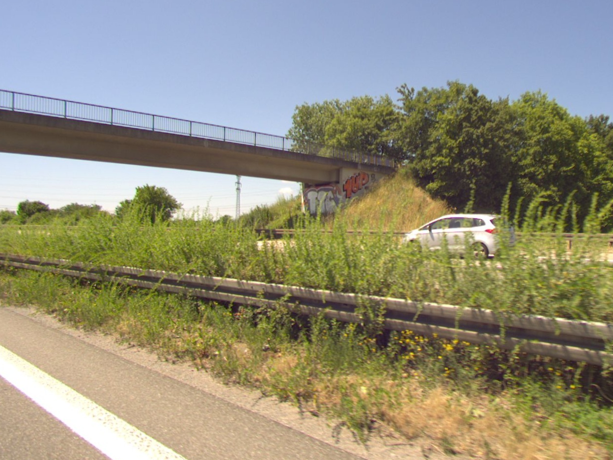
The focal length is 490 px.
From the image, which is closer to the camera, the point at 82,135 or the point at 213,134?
the point at 82,135

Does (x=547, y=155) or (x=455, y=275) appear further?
(x=547, y=155)

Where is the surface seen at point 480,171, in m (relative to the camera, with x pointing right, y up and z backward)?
(13.40, 4.33, -36.43)

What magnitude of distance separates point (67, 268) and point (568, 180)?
4088cm

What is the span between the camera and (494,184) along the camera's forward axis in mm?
37188

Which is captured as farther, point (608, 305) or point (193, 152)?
point (193, 152)

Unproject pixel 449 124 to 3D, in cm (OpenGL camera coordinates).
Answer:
(1127, 804, -3738)

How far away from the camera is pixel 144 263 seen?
26.4ft

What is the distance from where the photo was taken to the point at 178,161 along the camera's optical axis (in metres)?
34.4

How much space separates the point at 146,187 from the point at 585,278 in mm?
55882

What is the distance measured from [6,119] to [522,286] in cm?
2942

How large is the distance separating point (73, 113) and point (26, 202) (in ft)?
209

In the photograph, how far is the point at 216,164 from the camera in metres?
36.1

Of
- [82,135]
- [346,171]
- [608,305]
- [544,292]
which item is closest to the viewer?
[608,305]

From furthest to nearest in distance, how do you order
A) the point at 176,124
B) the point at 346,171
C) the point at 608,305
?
the point at 346,171 → the point at 176,124 → the point at 608,305

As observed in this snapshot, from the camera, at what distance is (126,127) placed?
30.6 meters

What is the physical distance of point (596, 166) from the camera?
41495 millimetres

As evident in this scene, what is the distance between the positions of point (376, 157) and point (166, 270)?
45480 millimetres

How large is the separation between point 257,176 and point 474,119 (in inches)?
689

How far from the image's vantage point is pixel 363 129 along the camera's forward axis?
5367cm

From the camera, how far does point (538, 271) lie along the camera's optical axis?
3.57 m

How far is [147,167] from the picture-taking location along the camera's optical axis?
113 feet

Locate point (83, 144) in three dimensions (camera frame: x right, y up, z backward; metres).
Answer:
(-13.37, 5.02, -31.04)
